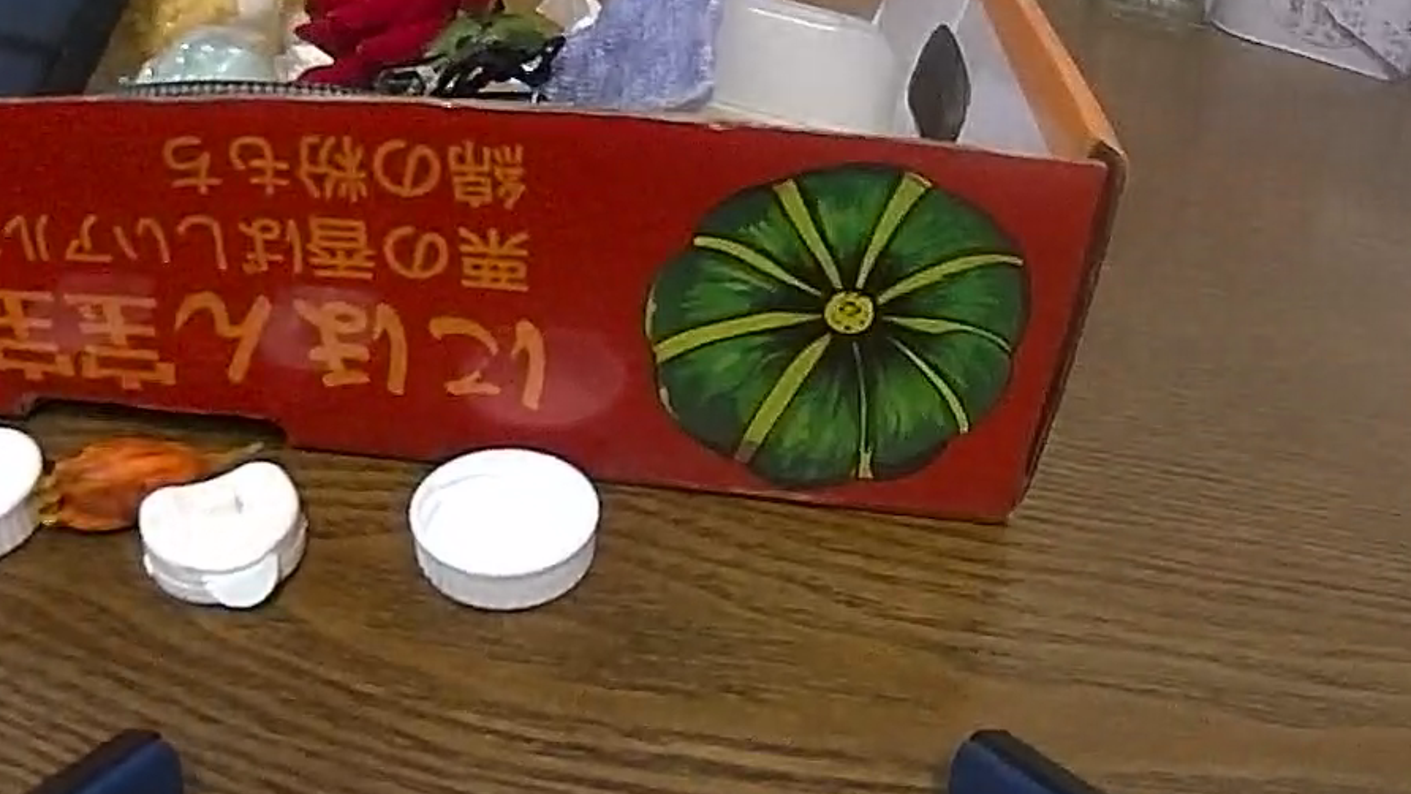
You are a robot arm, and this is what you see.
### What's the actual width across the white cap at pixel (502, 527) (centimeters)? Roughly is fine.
3

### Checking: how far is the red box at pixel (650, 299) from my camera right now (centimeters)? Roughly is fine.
18

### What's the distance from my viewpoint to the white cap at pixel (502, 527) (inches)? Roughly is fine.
7

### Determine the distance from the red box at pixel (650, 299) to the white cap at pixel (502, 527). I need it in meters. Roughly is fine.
0.04

